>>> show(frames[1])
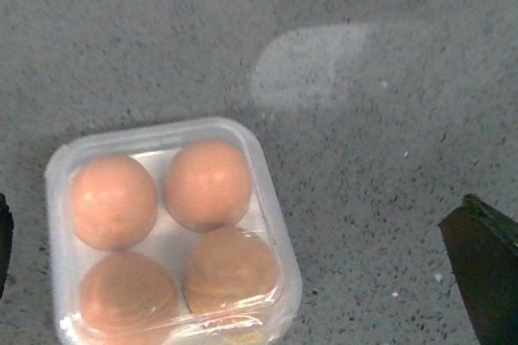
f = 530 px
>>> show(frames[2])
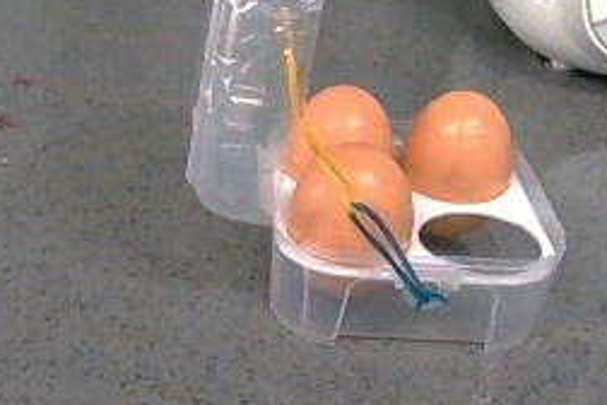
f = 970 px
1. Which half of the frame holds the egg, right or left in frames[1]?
Left
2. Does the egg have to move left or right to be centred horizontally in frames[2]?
Left
